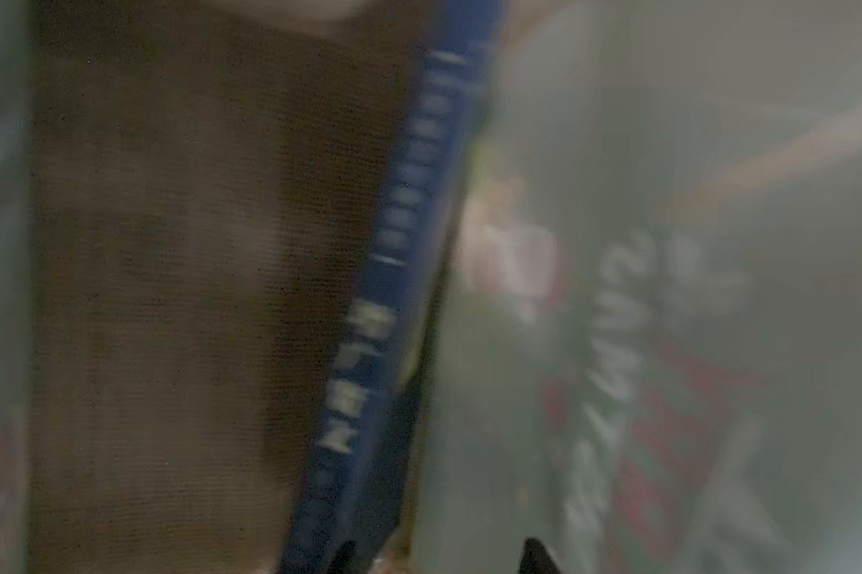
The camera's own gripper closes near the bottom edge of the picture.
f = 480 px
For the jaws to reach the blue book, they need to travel 0.8 centimeters to the left, 4.7 centimeters up and 1.1 centimeters forward.
